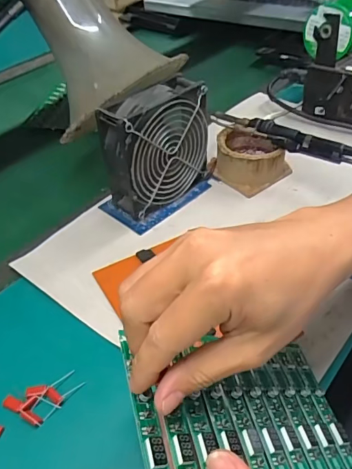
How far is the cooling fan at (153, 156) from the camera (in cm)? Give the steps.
Edges: (151, 86), (150, 213)
Actual span ≈ 14.2 cm
Span in the image = sqrt((151 - 150)^2 + (213 - 86)^2) = 127 px
Focal length ≈ 420 px
Distance = focal length * actual span / span in the image = 420 * 14.2 / 127 = 47.0 cm
